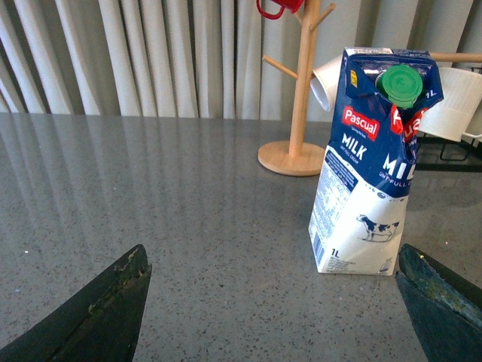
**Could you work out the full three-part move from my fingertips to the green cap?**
10.8 cm to the right, 2.5 cm up, 14.8 cm forward

